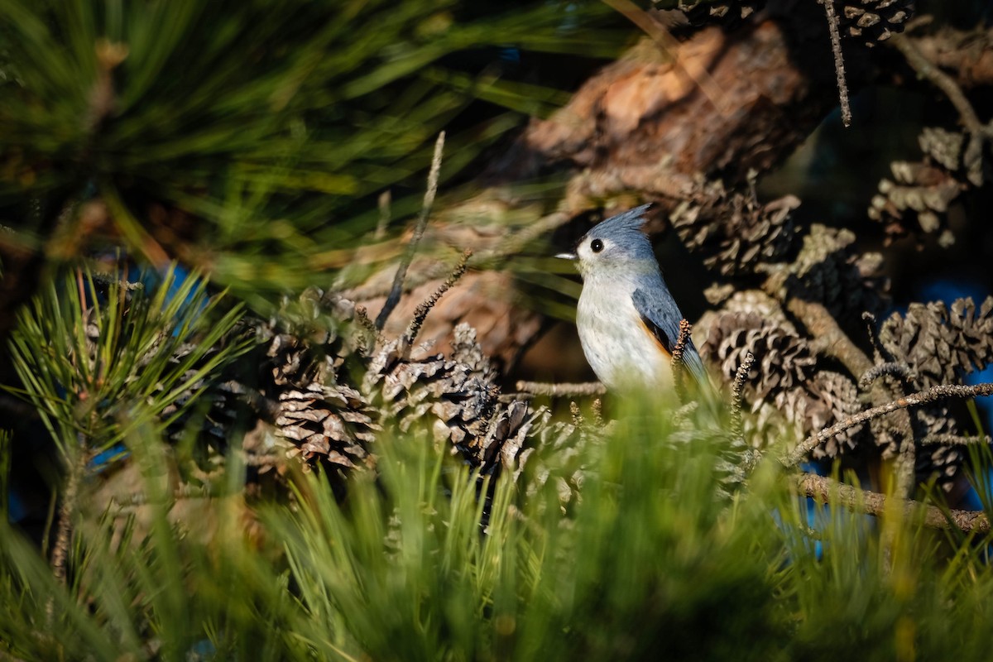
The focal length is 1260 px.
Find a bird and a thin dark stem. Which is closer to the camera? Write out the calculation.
Bird: at (627, 308), depth ≈ 67.3 cm
Thin dark stem: at (415, 237), depth ≈ 49.5 cm
Comparison: 49.5 < 67.3
Answer: thin dark stem
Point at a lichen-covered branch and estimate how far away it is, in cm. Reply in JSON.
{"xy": [561, 389], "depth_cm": 61.1}
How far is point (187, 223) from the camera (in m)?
0.49
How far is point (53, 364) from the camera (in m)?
0.42
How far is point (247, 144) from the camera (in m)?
0.44
